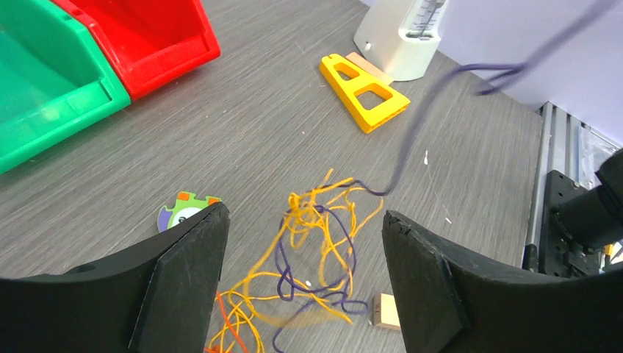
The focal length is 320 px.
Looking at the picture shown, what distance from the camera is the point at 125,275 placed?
6.8cm

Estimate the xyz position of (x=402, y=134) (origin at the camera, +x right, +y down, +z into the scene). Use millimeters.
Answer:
(121, -57, 424)

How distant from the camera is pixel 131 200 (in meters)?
0.27

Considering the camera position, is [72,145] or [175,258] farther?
[72,145]

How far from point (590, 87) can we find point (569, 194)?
0.25 meters

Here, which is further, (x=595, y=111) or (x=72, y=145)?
(x=595, y=111)

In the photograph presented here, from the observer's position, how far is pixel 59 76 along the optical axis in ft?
1.02

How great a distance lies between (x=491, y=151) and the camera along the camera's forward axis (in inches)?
18.22

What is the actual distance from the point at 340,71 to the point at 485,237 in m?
0.29

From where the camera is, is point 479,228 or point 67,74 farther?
point 479,228

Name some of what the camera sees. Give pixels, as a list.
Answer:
- red-orange strand (229, 325)
- taut purple strand (411, 140)

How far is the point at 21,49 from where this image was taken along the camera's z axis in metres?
0.32

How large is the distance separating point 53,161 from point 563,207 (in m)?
0.55

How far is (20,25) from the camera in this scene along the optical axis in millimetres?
295

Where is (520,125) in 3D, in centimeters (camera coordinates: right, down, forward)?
(35.0, -8.7, 52.8)

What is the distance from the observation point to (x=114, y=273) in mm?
69

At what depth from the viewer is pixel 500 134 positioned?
0.49m

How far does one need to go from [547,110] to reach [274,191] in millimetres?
559
